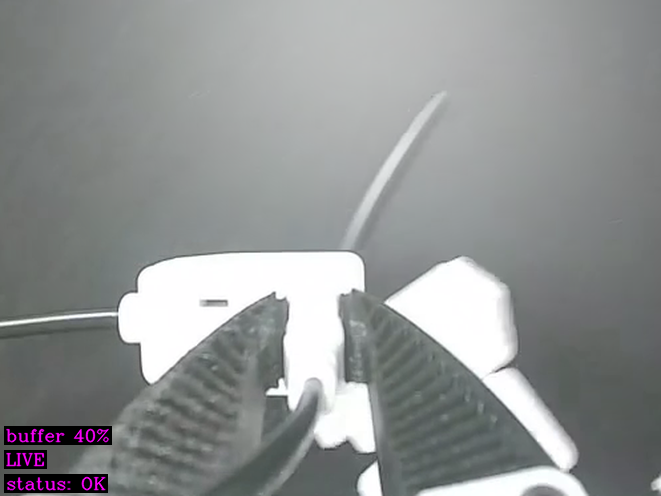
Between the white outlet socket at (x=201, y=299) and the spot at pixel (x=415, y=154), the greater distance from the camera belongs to the spot at pixel (x=415, y=154).
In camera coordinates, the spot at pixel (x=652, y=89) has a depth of 18.8 cm.
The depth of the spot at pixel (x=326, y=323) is 12.7 cm.
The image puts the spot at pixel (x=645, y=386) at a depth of 17.5 cm.
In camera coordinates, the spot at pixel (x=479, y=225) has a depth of 18.5 cm.
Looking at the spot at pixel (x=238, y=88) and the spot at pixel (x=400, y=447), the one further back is the spot at pixel (x=238, y=88).
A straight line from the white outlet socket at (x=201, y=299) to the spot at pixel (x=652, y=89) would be 15.3 cm long.
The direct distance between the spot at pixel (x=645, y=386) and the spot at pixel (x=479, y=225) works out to 6.7 cm.
